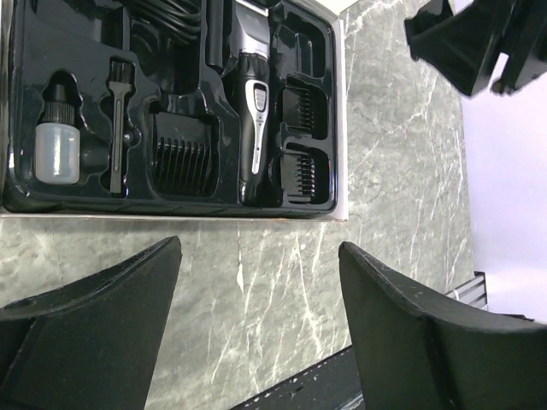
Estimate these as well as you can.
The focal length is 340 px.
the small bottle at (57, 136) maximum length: 5.4 cm.
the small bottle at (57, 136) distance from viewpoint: 17.7 cm.
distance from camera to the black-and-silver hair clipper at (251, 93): 27.1 cm.
